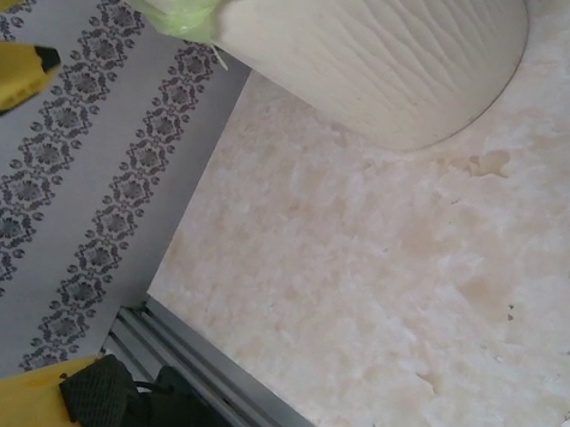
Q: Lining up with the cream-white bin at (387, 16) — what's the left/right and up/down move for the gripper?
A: Right: 2.6 centimetres, up: 4.5 centimetres.
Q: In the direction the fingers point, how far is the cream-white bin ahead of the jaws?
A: 29.0 centimetres.
